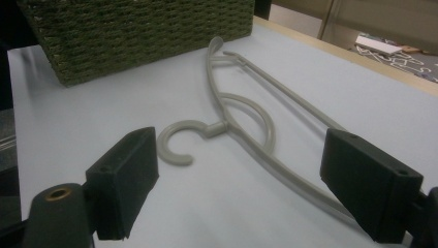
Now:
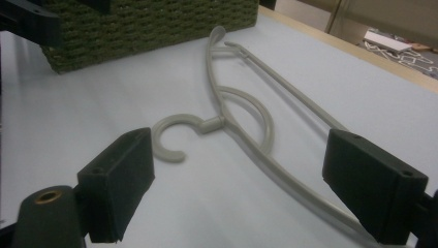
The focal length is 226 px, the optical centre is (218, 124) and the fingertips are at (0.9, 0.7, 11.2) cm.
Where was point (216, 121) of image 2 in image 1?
[220, 125]
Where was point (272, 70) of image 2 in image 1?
[269, 76]
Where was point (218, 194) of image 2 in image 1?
[225, 193]
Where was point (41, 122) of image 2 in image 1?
[53, 132]
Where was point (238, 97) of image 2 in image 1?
[239, 103]
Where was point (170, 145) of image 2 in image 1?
[178, 149]
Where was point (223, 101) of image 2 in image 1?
[225, 107]
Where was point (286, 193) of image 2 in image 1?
[290, 190]
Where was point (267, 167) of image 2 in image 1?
[271, 167]
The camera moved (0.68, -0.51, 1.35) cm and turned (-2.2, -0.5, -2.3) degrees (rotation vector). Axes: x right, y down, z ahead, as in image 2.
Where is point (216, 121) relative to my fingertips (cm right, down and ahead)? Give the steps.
In image 1: (220, 125)
Lens distortion: small
With the camera's turn undone = (220, 125) rotated by (2.2, 0.5, 2.3) degrees = (222, 116)
Disparity in x = 222 - 216 = 6 px, too small to triangulate
Depth ~ 24.5 cm
Right of the camera = (x - centre x) * depth / focal length = (216 - 218) * 24.5 / 226 = -0.2 cm
Down from the camera = (y - centre y) * depth / focal length = (121 - 124) * 24.5 / 226 = -0.3 cm
Offset = (right, down, depth) - fingertips = (-0.2, -0.3, 24.5) - (0.9, 0.7, 11.2) = (-1.1, -1.0, 13.3) cm
Would closing now pinch that exact spot? no
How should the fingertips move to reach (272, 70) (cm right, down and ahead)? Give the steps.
In image 1: (269, 76)
Lens distortion: small
With the camera's turn undone = (269, 76) rotated by (2.2, 0.5, 2.3) degrees = (274, 69)
Disparity in x = 274 - 272 = 2 px, too small to triangulate
Depth ~ 32.7 cm
Right of the camera = (x - centre x) * depth / focal length = (272 - 218) * 32.7 / 226 = 7.8 cm
Down from the camera = (y - centre y) * depth / focal length = (70 - 124) * 32.7 / 226 = -7.8 cm
Offset = (right, down, depth) - fingertips = (7.8, -7.8, 32.7) - (0.9, 0.7, 11.2) = (6.9, -8.5, 21.5) cm
Would closing now pinch that exact spot? no
